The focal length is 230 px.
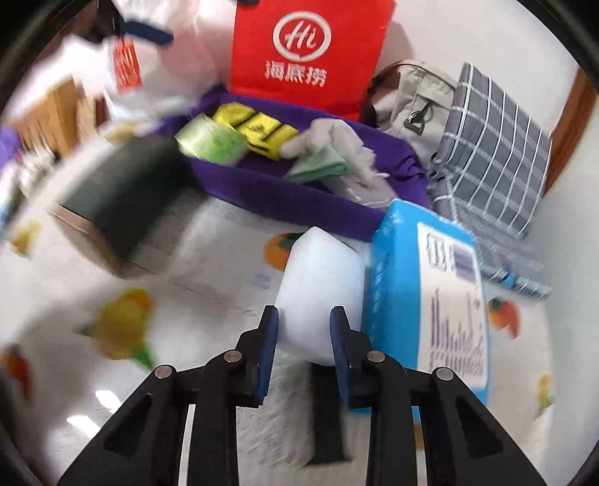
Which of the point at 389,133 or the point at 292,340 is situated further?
the point at 389,133

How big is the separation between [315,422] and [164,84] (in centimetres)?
45.8

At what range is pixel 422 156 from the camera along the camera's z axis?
31.1cm

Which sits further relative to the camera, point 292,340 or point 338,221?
point 338,221

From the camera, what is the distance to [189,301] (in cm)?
15.3

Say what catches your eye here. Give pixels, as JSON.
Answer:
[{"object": "glossy fruit-print tablecloth", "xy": [101, 396]}]

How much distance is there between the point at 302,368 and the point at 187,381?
9.2 cm

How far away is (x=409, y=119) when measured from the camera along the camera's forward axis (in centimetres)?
29.0

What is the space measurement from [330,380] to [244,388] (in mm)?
93

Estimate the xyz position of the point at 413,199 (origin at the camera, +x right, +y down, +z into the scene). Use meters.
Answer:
(0.123, -0.062, 0.234)

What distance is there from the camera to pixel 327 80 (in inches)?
10.65

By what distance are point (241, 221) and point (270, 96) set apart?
0.249m

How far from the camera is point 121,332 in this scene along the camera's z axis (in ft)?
0.410

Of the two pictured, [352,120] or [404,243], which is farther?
[352,120]

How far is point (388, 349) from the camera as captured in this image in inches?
4.19

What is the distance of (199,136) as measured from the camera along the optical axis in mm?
209

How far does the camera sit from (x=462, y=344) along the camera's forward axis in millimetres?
107

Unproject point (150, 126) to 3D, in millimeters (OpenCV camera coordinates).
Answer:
(-262, -219, 283)
